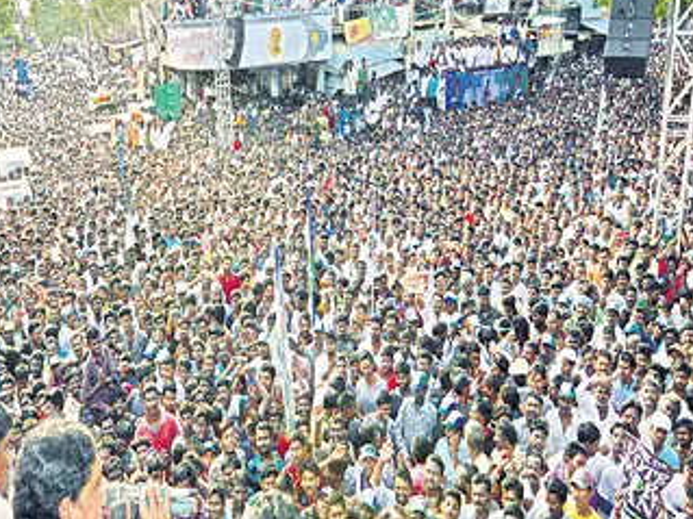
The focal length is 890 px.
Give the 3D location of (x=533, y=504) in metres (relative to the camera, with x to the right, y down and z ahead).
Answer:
(0.98, 1.30, 4.84)

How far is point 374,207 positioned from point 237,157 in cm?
546

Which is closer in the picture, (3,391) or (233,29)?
(3,391)

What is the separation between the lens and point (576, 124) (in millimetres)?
17288

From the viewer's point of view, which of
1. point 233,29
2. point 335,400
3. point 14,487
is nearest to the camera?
point 14,487

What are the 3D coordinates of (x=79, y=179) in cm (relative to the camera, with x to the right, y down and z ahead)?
(-494, -149, 1609)

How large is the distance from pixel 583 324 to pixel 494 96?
15365 millimetres

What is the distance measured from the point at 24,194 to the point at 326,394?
30.2 ft

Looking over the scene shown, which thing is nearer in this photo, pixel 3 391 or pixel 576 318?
pixel 3 391

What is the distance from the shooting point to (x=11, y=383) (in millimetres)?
6519

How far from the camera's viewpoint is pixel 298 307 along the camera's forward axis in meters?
8.49

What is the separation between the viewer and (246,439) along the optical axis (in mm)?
6072

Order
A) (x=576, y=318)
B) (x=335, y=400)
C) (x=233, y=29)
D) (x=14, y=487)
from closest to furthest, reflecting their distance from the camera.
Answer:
(x=14, y=487)
(x=335, y=400)
(x=576, y=318)
(x=233, y=29)

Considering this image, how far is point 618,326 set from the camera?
8019 millimetres

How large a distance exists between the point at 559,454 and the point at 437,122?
1456cm

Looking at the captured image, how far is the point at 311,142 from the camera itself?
60.3ft

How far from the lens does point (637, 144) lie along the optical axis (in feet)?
51.5

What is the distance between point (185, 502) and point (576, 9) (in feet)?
87.6

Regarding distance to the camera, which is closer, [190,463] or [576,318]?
[190,463]

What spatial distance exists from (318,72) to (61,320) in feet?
53.4

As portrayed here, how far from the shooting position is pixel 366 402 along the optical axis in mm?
6726

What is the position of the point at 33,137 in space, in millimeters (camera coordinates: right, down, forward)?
(-8172, -3194, 22623)

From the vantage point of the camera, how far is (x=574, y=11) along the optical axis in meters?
27.1
